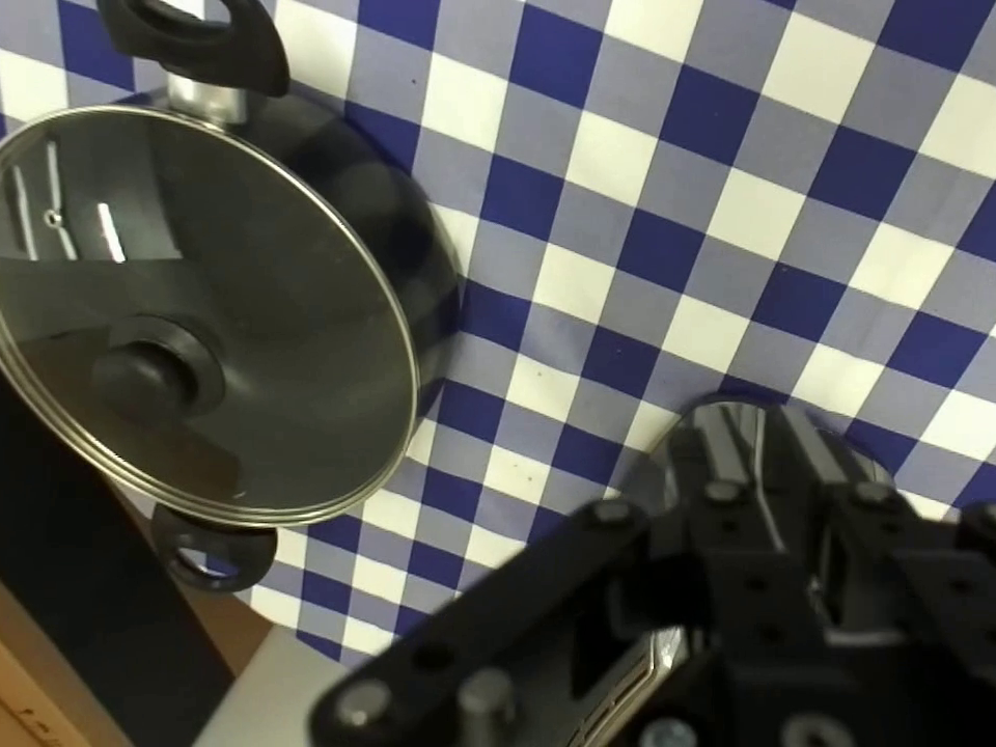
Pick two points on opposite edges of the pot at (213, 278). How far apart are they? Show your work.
True size ≈ 24.4 cm
Opposite edges: (39, 414), (363, 137)
Apparent size = √((363 - 39)² + (414 - 137)²) = 426 px
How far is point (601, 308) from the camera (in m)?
0.478
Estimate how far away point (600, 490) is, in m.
0.556
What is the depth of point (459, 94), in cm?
42.5
